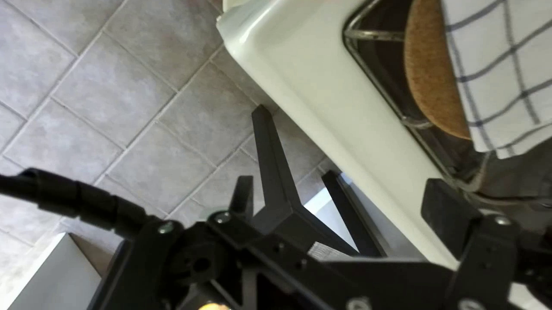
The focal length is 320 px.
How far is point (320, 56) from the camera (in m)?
0.263
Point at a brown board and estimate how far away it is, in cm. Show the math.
Pixel: (433, 73)
Edge pixels: (406, 78), (452, 67)
Size in the image = sqrt((452 - 406)**2 + (78 - 67)**2) = 47 px
Actual size ~ 3.6 cm
Distance from the camera = focal length * actual size / size in the image = 320 * 3.6 / 47 = 24.5 cm
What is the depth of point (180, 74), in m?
1.139
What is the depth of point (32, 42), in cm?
104.8
